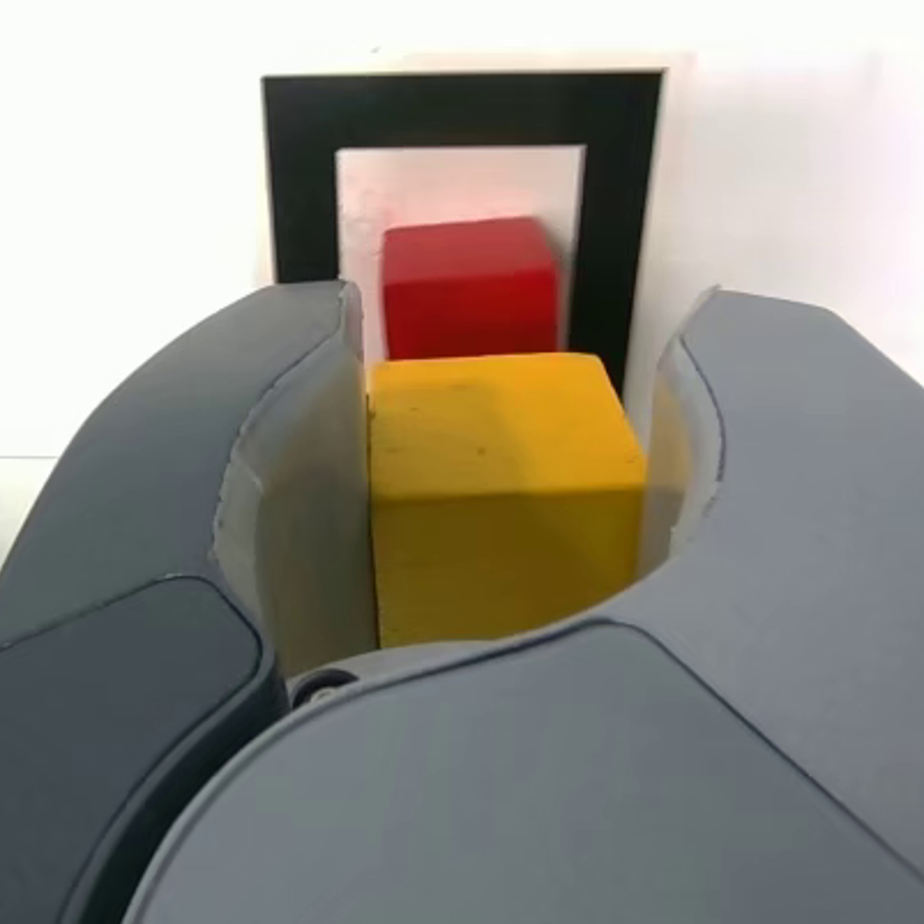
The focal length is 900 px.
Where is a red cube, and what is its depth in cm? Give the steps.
Pixel: (471, 289)
Edges: (382, 293), (559, 282)
Size in pixels = √((559 - 382)² + (293 - 282)²) = 177 px
Actual size ≈ 4.0 cm
Depth = focal length · actual size / size in pixels = 900 · 4.0 / 177 = 20.3 cm
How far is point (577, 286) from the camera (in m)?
0.24
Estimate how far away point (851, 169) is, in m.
0.22
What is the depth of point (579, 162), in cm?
22.5
